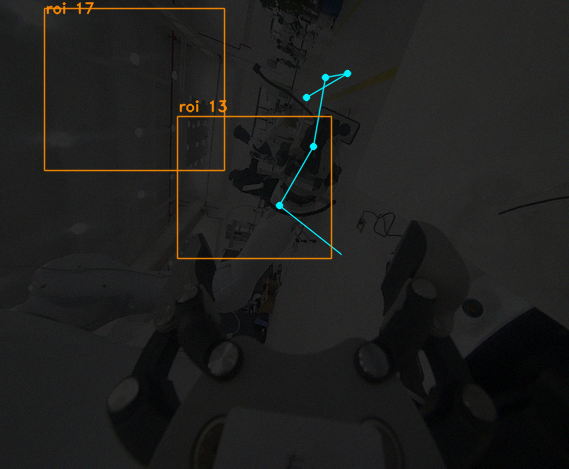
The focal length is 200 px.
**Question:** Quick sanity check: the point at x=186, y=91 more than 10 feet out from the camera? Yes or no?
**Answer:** yes

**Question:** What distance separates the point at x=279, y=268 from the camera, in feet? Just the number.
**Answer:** 14.7

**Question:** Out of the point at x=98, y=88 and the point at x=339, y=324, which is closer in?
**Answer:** point at x=339, y=324

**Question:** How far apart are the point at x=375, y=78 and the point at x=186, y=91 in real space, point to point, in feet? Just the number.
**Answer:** 22.9

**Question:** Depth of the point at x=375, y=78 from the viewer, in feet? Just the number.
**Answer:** 7.0

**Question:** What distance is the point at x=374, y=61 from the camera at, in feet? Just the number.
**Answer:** 7.3

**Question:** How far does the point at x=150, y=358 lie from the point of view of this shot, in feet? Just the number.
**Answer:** 0.2

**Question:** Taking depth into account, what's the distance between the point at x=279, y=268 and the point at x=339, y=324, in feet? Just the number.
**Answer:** 9.3

